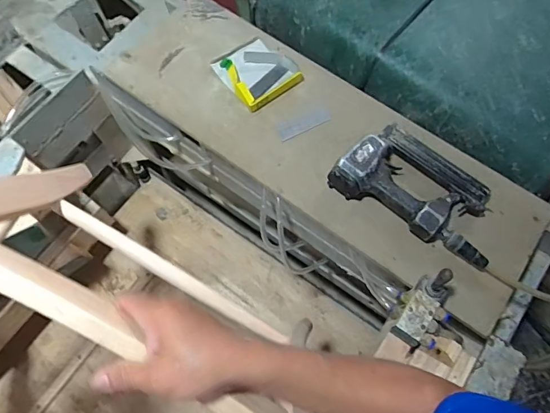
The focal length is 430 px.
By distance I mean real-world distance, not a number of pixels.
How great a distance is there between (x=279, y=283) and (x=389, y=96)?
1.737 ft

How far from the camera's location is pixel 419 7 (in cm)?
100.1

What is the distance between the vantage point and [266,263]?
3.690ft

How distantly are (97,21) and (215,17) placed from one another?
37.6 cm

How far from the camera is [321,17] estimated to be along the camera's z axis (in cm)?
101.1

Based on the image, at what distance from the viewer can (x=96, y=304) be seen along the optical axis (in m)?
0.420

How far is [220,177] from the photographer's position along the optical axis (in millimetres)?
916

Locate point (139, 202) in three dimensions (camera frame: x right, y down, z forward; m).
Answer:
(-0.369, -0.012, 1.206)

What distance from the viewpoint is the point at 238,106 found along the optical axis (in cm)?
82.2

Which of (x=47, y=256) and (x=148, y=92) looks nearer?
(x=148, y=92)

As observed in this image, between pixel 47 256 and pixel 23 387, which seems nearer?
pixel 47 256

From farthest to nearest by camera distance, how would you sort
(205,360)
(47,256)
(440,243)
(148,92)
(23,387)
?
(23,387), (47,256), (148,92), (440,243), (205,360)

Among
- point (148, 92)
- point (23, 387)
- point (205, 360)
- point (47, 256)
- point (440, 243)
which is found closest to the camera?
point (205, 360)

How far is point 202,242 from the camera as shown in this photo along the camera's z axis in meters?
1.168

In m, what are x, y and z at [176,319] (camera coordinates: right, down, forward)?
(-0.088, 0.100, 0.392)

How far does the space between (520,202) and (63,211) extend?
28.81 inches

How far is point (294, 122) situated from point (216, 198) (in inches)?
17.20

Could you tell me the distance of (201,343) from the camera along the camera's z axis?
38.7 cm

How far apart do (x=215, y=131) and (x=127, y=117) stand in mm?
255

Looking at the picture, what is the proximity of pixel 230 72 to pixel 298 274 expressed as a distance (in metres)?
0.522

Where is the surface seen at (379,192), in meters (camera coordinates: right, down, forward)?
(0.172, -0.024, 0.707)

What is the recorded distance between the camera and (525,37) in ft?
3.145

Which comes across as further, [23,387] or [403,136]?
[23,387]
